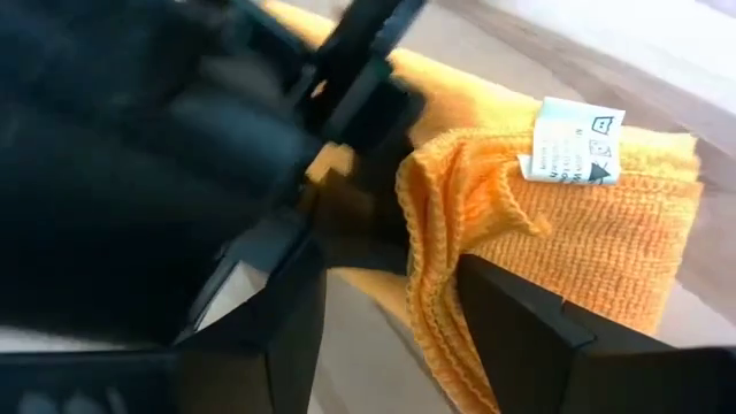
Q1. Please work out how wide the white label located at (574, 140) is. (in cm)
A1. ~2.5 centimetres.

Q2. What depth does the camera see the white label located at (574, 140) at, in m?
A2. ~0.110 metres.

